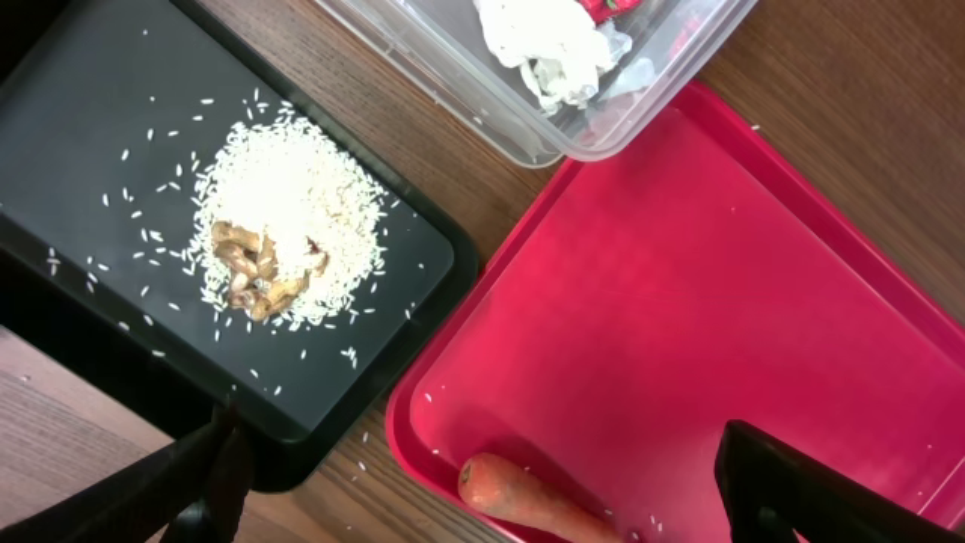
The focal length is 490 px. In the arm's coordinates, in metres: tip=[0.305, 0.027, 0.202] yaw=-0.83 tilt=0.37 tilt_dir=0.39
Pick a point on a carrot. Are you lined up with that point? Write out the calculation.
Carrot: at (501, 490)
Where the gripper would land: (437, 288)
Gap right in the picture ≈ 0.036 m
Gap up in the picture ≈ -0.119 m
Picture right, in the arm's axes = (cos(yaw), sin(yaw)) = (cos(-0.83), sin(-0.83)) = (0.675, -0.738)
Picture up, in the arm's axes = (-sin(yaw), cos(yaw)) = (0.738, 0.675)
Move = gap right · picture right + gap up · picture up = 0.036 · (0.675, -0.738) + (-0.119) · (0.738, 0.675) = (-0.064, -0.107) m
Target = tip + move = (0.305, 0.027) + (-0.064, -0.107) = (0.241, -0.080) m
Distance to move = √((-0.064)² + (-0.107)²) = 0.125 m
Lined up (within 0.02 m)? 0.125 ≥ 0.02, so no
